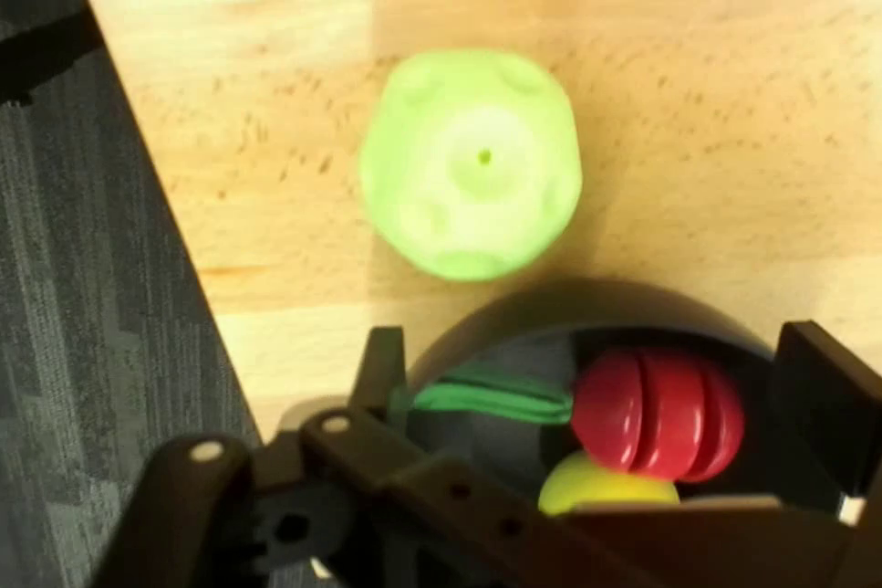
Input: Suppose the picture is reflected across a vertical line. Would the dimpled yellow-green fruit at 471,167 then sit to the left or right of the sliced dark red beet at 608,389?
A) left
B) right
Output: B
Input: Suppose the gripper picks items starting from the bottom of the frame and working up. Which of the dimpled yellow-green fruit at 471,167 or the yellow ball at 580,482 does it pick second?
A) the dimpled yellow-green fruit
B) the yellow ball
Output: A
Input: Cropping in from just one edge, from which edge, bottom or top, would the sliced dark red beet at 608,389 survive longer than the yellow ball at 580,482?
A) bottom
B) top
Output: A
